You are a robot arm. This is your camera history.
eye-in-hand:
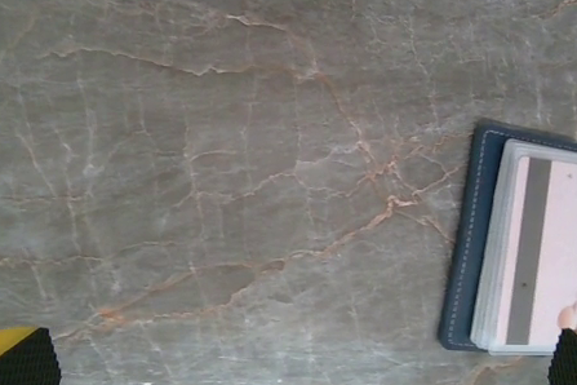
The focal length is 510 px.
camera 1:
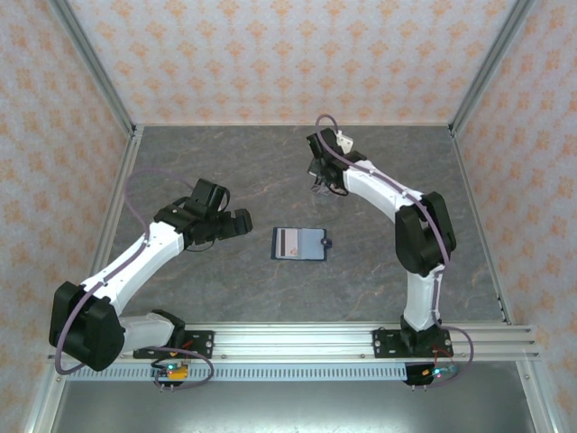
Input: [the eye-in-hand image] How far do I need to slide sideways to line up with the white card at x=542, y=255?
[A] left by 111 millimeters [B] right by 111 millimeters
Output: [B]
